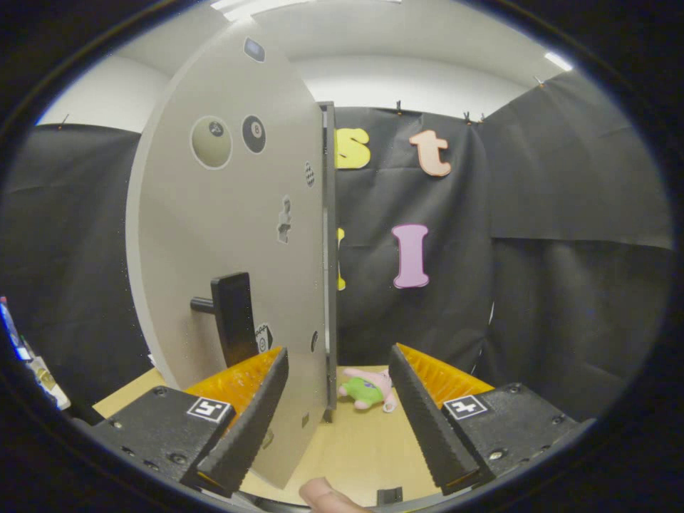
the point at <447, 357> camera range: 41.3 in
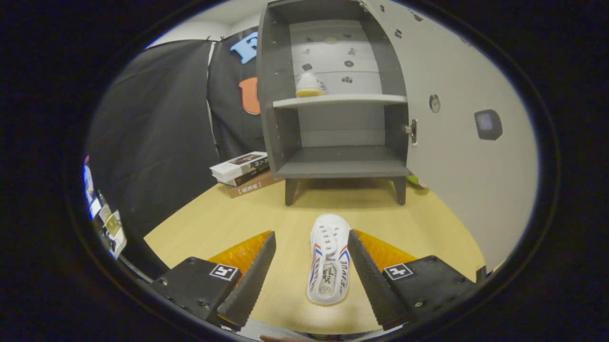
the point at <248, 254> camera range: 3.8 in
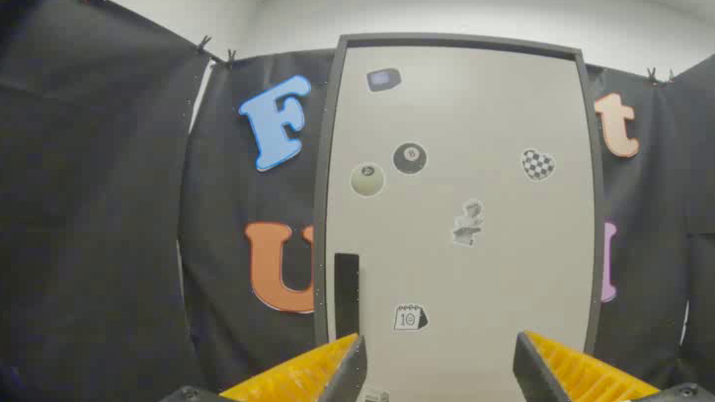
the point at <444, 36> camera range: 16.7 in
